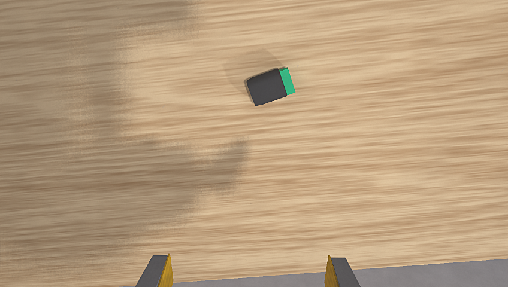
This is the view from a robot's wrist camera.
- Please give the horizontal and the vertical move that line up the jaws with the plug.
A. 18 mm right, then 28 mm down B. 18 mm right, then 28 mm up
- B
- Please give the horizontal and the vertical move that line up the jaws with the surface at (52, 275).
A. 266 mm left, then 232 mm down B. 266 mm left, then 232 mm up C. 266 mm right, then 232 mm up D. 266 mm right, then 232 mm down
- A
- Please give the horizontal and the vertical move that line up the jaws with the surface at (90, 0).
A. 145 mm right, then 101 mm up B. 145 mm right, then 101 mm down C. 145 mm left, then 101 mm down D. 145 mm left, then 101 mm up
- D
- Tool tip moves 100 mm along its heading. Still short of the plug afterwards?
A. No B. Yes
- B
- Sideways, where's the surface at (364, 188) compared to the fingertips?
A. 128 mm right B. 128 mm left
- A
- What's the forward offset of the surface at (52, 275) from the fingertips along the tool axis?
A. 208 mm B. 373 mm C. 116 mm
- A
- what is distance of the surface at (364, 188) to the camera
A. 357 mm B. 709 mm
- A
